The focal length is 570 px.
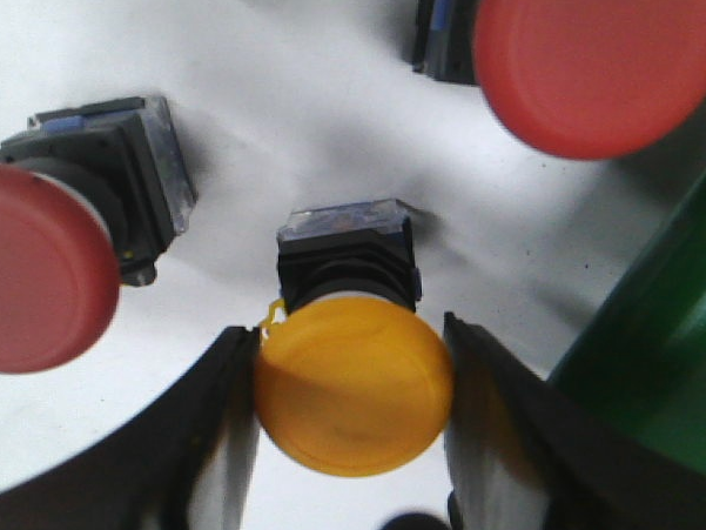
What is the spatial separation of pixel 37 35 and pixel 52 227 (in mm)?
86

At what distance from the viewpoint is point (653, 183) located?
0.17 m

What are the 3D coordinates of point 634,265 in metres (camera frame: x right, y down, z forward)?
(0.058, 0.000, 0.121)

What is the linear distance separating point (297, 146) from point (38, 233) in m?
0.09

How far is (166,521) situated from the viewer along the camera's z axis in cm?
6.8

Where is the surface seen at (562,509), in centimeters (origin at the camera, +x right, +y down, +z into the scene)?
(2.5, 2.9, 7.2)

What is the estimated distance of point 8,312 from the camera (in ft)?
0.32

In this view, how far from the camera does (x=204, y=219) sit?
172mm

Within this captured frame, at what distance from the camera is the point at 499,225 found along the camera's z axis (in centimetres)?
17.7

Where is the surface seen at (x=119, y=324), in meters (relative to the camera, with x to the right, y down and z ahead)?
(-0.075, 0.019, 0.186)

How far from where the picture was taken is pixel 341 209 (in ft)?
0.55

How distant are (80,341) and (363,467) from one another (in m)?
0.06

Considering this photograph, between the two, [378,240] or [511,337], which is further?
[511,337]

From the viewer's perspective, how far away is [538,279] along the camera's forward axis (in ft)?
0.61

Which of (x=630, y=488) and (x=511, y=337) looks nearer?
(x=630, y=488)

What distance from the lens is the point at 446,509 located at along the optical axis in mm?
216

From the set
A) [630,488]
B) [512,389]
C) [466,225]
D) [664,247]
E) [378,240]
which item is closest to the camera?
[630,488]

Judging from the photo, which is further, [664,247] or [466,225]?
[466,225]

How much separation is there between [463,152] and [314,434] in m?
0.09

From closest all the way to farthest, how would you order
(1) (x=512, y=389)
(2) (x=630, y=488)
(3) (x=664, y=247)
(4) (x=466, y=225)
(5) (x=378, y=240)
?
(2) (x=630, y=488)
(1) (x=512, y=389)
(3) (x=664, y=247)
(5) (x=378, y=240)
(4) (x=466, y=225)

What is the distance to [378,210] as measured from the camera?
16.4 centimetres

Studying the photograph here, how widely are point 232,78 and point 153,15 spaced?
0.97 inches

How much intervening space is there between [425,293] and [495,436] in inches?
3.61
